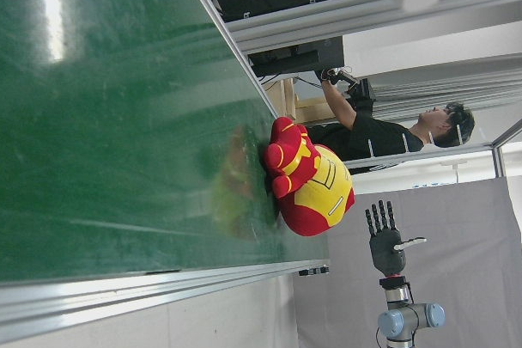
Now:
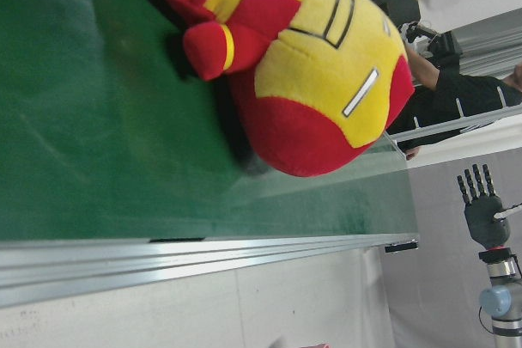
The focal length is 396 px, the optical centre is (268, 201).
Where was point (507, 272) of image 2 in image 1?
[401, 298]
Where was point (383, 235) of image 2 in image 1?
[301, 262]
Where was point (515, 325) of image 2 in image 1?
[406, 345]
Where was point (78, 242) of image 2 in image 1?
[103, 278]
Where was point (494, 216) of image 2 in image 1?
[394, 248]
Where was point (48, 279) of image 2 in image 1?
[84, 309]
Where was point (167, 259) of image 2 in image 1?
[157, 290]
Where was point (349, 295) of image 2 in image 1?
[264, 315]
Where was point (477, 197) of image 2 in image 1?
[381, 229]
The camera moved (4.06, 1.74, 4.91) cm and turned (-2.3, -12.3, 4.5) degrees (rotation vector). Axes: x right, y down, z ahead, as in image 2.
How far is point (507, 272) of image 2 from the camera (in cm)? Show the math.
In image 1: (401, 298)
Lens distortion: small
With the camera's turn undone = (401, 298) rotated by (2.3, 12.3, -4.5) degrees = (510, 275)
Shift in x = 510 - 507 = 3 px, too small to triangulate
Depth by eye ≈ 117.6 cm
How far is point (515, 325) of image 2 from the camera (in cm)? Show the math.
In image 1: (406, 345)
Lens distortion: small
With the camera's turn undone = (406, 345) rotated by (2.3, 12.3, -4.5) degrees = (520, 326)
Shift in x = 520 - 515 = 5 px, too small to triangulate
Depth by eye ≈ 106.5 cm
